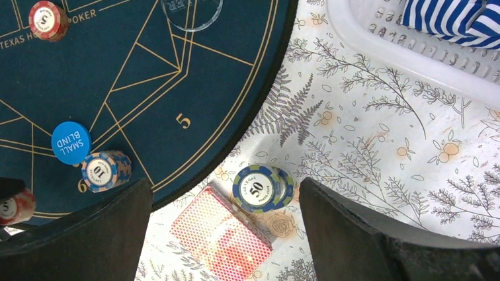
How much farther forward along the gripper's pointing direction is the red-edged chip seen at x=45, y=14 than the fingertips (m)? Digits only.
0.228
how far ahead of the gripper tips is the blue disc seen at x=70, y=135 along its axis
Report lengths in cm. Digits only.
14.0
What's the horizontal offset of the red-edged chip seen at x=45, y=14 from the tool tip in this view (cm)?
19.7 left
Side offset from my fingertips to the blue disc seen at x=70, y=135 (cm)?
17.8 left
